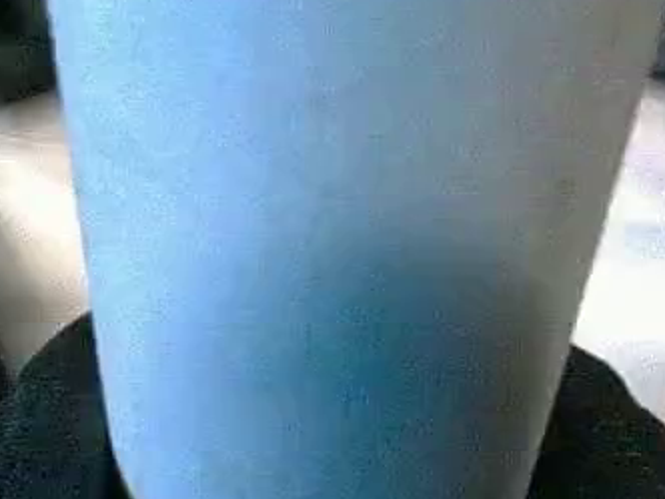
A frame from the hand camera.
Quick one: depth of the leg at <341, 179>?
Answer: roughly 49 mm
Camera distance of the point at <337, 427>?
Answer: roughly 59 mm
How far off is the point at <333, 463> from whoever took this picture?
Answer: roughly 61 mm
Between the leg at <341, 179> and the point at <337, 427>, what's the distance?
Answer: roughly 20 mm
depth check: the point at <471, 83> vs the point at <1, 457>, which is farther
Answer: the point at <1, 457>
What's the distance from my viewpoint to the point at <323, 263>?
Answer: roughly 52 mm
What's the distance to the point at <311, 467> from the camera position?
Answer: roughly 61 mm
